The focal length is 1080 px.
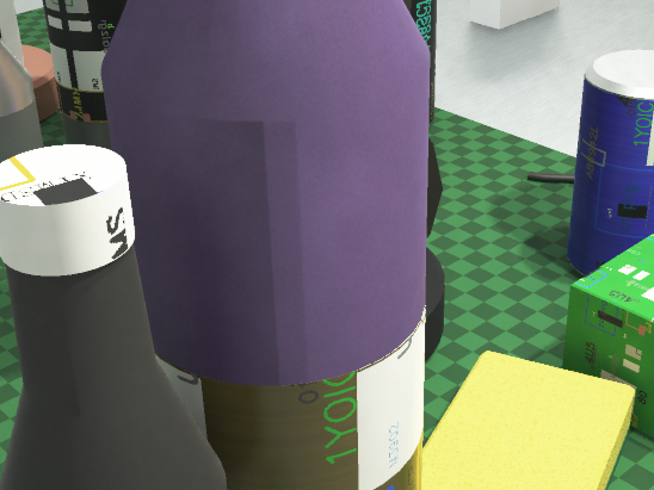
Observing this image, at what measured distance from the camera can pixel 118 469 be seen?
0.822ft

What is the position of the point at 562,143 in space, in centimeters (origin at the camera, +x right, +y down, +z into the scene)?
(63.2, -27.2, 289.8)

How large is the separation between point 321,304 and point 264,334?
17 mm

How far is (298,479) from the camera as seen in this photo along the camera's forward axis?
30.8 centimetres

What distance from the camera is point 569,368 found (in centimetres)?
52.5

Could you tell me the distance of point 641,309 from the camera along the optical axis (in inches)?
19.08

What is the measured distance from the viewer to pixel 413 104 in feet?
0.899

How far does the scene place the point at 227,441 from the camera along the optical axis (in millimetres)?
303

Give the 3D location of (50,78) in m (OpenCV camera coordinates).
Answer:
(-0.217, -0.131, 0.847)

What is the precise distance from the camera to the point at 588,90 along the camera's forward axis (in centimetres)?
57.6

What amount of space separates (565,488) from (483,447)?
39mm

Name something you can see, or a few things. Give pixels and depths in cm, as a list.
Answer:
- sponge [522, 459]: 45.0 cm
- can [635, 150]: 56.7 cm

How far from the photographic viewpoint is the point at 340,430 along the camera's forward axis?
0.303m
